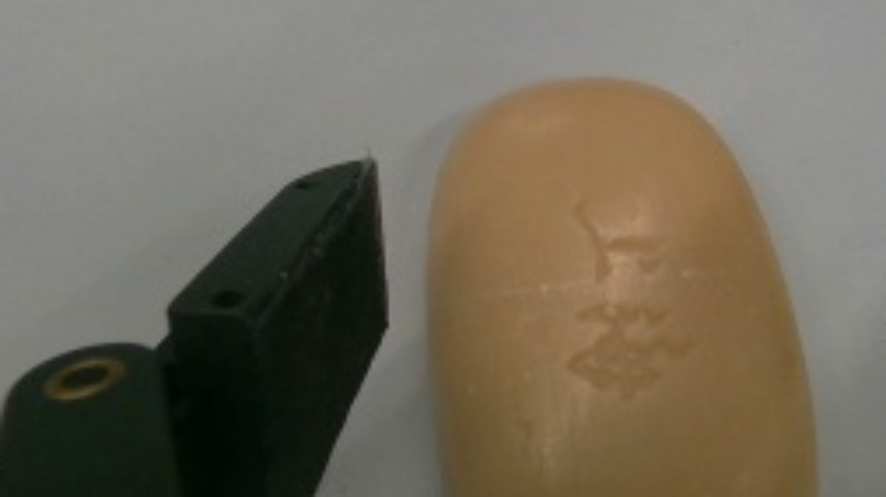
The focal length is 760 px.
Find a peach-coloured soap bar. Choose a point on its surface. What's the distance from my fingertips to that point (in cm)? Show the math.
Where the fingertips would meet: pixel (621, 215), depth ≈ 11.4 cm
Peach-coloured soap bar: pixel (625, 421), depth ≈ 10.4 cm
Forward = object depth - fingertip depth = 10.4 - 11.4 = -1.0 cm
Right of the fingertips ≈ 0.0 cm
Down from the fingertips ≈ 2.8 cm
Straight-line distance = sqrt(forward^2 + right^2 + down^2) = sqrt((-1.0)^2 + 0.0^2 + 2.8^2) = 3.0 cm
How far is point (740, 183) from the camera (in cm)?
13.0
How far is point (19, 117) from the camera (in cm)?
15.0
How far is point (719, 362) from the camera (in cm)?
10.9
